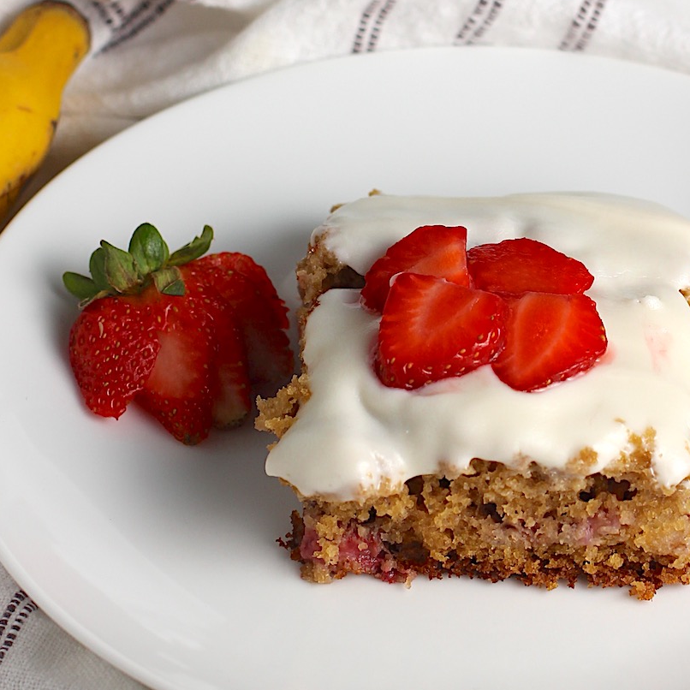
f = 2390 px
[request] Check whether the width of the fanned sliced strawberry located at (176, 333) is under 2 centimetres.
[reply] no
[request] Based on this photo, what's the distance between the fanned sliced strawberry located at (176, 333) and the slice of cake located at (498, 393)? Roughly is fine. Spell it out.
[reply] seven centimetres
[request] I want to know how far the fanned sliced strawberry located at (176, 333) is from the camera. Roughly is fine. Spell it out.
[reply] forty-four centimetres
